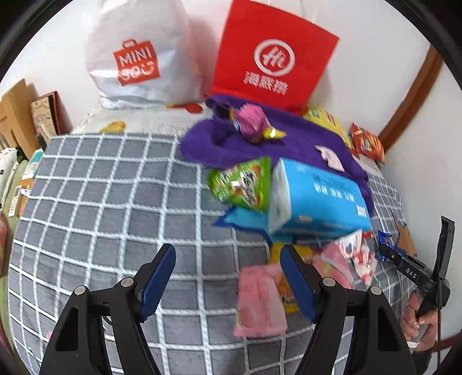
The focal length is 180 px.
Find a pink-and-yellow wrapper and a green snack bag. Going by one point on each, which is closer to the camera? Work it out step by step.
Pink-and-yellow wrapper: pixel (251, 123), depth ≈ 24.6 cm
Green snack bag: pixel (242, 184), depth ≈ 19.5 cm
Compare the depths: 19.5 < 24.6
Closer: green snack bag
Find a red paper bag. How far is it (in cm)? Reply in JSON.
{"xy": [274, 58], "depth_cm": 26.3}
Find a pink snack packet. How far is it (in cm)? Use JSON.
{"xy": [260, 300], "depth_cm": 13.5}
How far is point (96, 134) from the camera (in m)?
0.218
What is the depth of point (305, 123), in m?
0.371
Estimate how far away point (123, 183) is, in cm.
20.2
